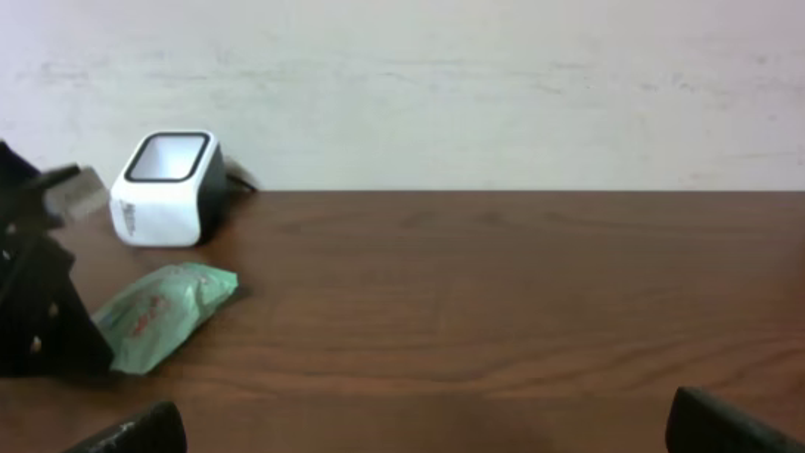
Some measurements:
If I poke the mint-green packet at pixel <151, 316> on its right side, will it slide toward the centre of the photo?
no
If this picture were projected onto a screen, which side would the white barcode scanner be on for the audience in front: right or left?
left
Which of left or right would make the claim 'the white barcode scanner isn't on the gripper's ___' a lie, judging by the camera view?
left
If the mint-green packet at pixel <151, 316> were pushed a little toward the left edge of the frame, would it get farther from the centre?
yes
